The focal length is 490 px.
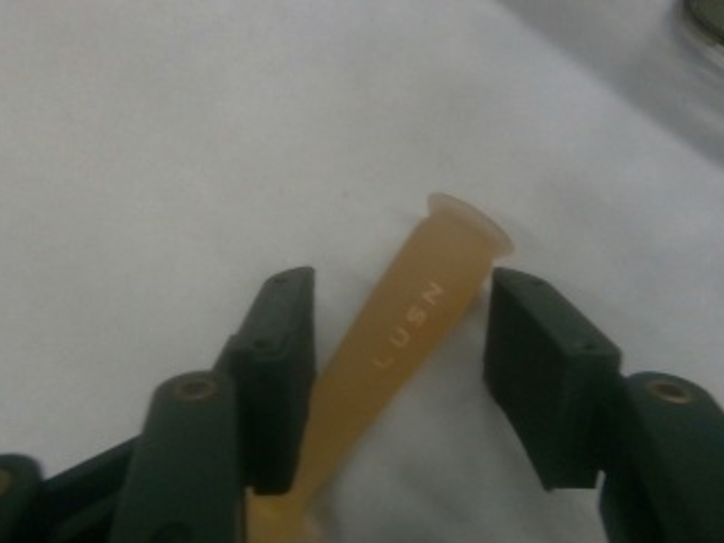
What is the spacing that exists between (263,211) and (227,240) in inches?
0.44

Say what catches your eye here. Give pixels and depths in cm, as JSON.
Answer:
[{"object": "amber translucent utensil handle", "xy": [410, 317], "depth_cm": 10.7}]

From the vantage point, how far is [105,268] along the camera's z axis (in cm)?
11.6

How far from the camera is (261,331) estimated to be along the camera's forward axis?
7.3 centimetres

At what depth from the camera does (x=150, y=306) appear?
4.49 inches

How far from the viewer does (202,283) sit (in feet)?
0.38

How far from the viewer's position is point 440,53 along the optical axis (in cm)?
12.4

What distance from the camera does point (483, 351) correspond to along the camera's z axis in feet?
0.37

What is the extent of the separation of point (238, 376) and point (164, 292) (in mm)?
56

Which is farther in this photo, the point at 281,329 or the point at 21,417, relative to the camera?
the point at 21,417

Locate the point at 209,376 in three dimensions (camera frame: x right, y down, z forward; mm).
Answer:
(-21, 15, 68)

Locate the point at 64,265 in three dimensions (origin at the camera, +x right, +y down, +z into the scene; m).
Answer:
(-0.071, -0.001, 0.116)

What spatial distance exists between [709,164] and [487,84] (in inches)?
2.22

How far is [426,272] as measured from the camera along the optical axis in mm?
109

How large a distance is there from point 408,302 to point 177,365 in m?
0.05

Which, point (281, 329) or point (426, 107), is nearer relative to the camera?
point (281, 329)

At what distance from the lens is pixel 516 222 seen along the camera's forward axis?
0.12 m

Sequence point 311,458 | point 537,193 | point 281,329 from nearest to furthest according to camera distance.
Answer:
point 281,329 < point 311,458 < point 537,193
